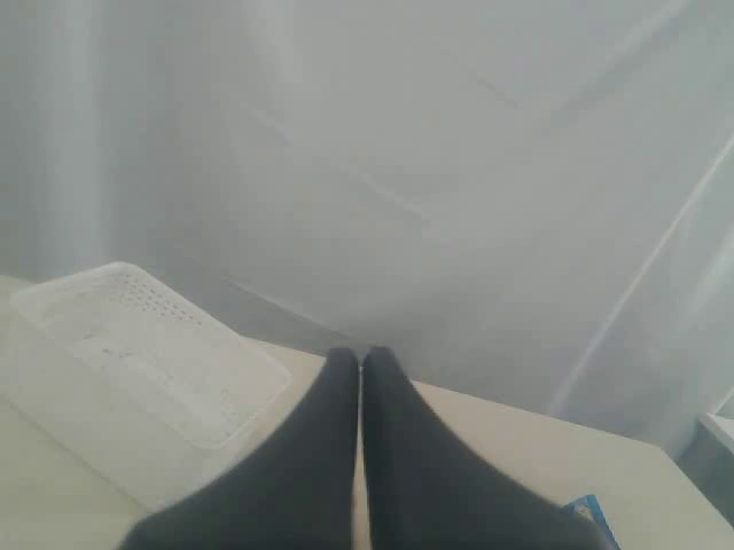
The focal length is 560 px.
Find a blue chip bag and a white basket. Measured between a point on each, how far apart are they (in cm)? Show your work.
Blue chip bag: at (587, 507), depth ≈ 63.4 cm
White basket: at (135, 378), depth ≈ 59.8 cm
Difference in the image plane ≈ 51.1 cm
Depth difference = 63.4 − 59.8 = 3.6 cm
Straight-line distance = √(difference in the image plane² + depth difference²) = √(51.1² + 3.6²) = 51.2 cm
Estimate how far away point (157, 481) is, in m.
0.46
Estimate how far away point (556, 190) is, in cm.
105.7
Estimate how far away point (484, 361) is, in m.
1.23
